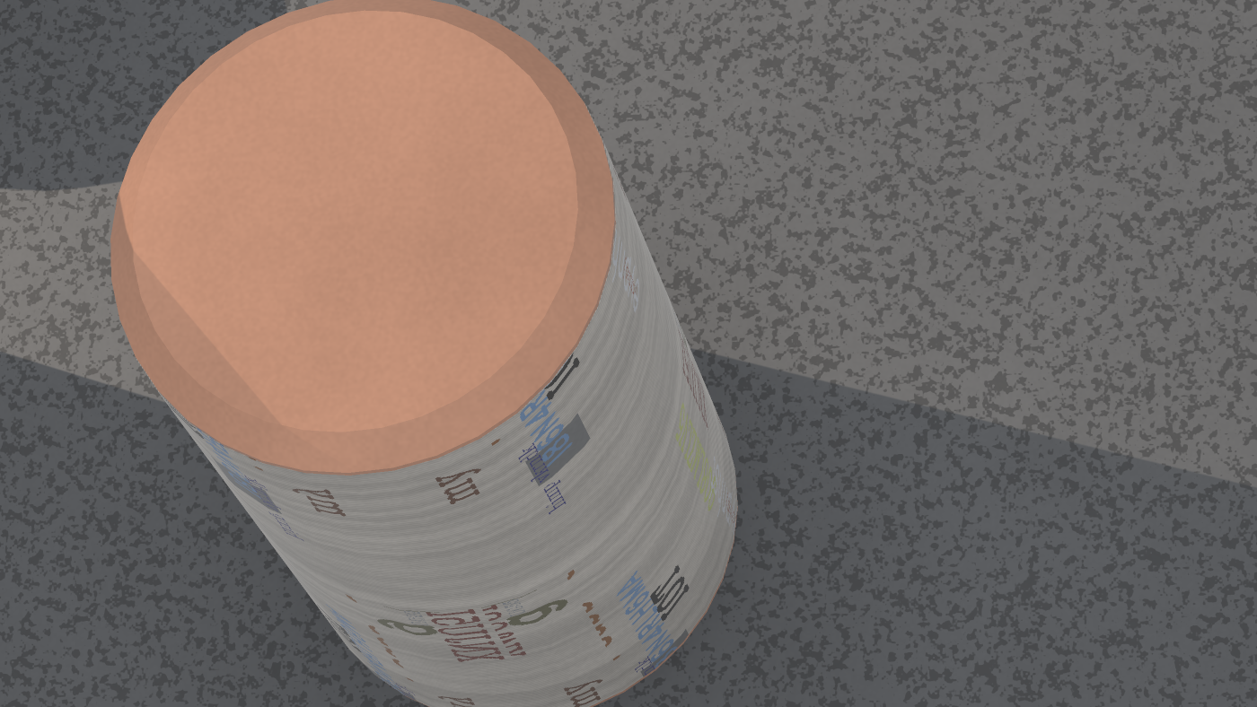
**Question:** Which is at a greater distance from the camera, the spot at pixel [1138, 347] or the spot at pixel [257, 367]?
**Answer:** The spot at pixel [1138, 347]

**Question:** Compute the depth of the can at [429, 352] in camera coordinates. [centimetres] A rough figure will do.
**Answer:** 57 cm

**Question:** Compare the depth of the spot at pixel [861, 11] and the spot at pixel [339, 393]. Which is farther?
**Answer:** The spot at pixel [861, 11]

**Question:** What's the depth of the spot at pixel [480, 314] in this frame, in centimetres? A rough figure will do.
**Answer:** 58 cm

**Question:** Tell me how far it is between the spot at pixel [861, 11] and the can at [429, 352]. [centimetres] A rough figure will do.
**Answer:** 16 cm

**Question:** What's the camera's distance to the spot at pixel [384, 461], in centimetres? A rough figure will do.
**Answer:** 57 cm

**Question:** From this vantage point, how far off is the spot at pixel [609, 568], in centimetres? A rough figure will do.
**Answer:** 64 cm

